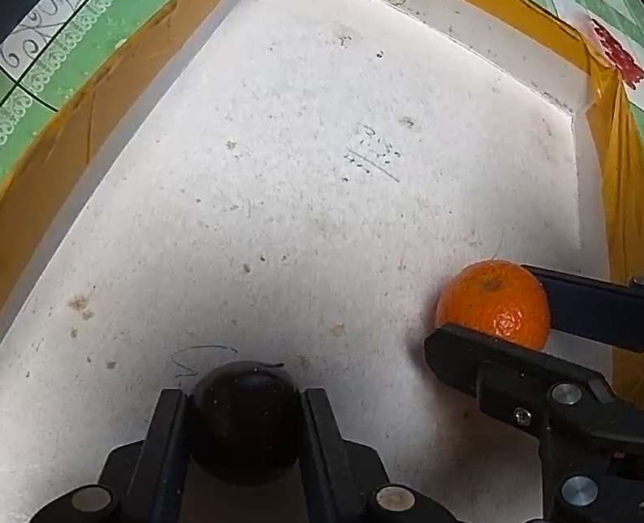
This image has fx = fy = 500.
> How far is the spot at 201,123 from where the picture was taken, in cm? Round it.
16 centimeters or so.
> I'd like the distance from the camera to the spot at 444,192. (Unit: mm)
Depth: 188 millimeters.
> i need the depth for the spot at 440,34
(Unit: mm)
The depth is 237 millimeters.
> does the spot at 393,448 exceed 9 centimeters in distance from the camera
Yes
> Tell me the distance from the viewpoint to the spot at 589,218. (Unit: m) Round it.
Maybe 0.21 meters.
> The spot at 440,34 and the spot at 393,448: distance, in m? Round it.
approx 0.20 meters
